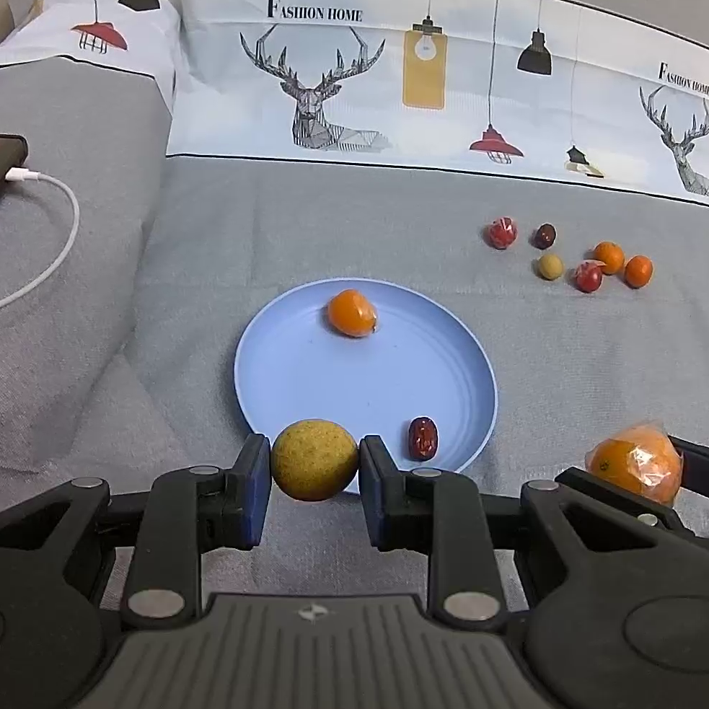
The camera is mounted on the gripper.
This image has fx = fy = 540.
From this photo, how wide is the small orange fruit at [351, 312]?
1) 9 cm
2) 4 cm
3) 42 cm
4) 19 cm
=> 2
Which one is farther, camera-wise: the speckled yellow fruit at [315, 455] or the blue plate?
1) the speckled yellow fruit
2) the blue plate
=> 2
